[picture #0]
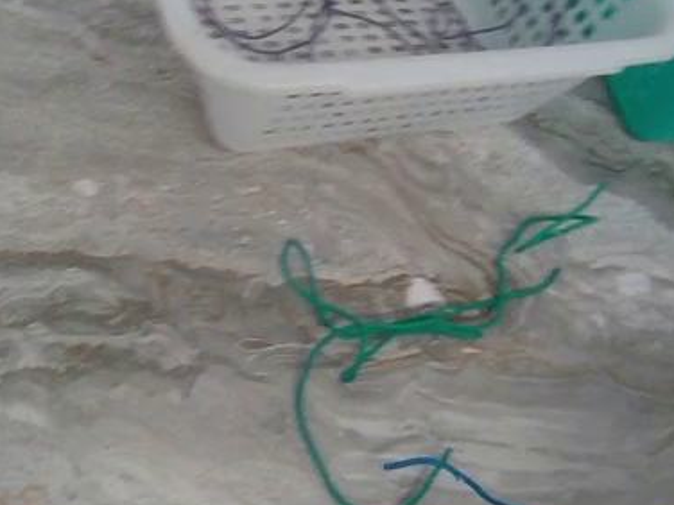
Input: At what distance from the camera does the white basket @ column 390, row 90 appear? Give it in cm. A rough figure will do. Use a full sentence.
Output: From the viewpoint of this photo, the white basket @ column 390, row 90 is 29 cm away.
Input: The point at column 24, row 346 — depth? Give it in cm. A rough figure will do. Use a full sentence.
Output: The point at column 24, row 346 appears at a camera distance of 30 cm.
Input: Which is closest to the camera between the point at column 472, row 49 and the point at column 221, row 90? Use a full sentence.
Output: Between the point at column 221, row 90 and the point at column 472, row 49, the nearer to the camera turns out to be the point at column 221, row 90.
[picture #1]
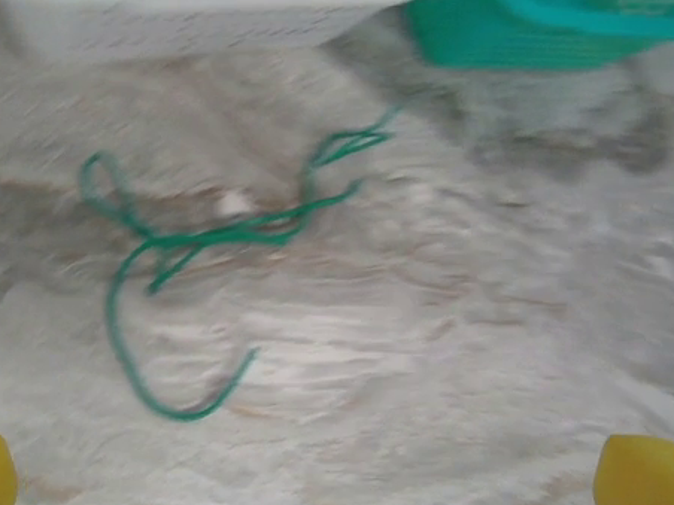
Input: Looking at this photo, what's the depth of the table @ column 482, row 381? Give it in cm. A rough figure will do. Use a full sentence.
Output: The camera's distance to the table @ column 482, row 381 comes out to 37 cm.
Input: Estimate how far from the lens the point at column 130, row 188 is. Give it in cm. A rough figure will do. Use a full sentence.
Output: The camera sees the point at column 130, row 188 at a depth of 30 cm.
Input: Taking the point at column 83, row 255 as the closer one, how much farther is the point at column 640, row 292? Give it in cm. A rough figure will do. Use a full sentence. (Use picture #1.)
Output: Measured from the camera, the point at column 640, row 292 sits behind the point at column 83, row 255 by 19 cm.
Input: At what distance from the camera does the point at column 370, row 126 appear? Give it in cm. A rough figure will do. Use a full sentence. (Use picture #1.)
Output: Seen from the camera, the point at column 370, row 126 lies at a depth of 39 cm.
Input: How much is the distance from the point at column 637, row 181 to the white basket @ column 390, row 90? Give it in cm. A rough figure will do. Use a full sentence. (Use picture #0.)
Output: Going straight from the point at column 637, row 181 to the white basket @ column 390, row 90 covers 23 cm.
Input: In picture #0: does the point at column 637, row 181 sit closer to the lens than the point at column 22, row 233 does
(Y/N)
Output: N
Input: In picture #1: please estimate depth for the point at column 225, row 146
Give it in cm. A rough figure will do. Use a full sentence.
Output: The distance between the lens and the point at column 225, row 146 is 34 cm.
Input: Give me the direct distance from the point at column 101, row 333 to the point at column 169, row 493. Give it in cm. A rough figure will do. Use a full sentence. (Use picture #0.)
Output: The distance of the point at column 101, row 333 from the point at column 169, row 493 is about 8 cm.
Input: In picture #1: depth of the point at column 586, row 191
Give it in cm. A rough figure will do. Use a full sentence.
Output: From where the picture was taken, the point at column 586, row 191 is about 48 cm away.
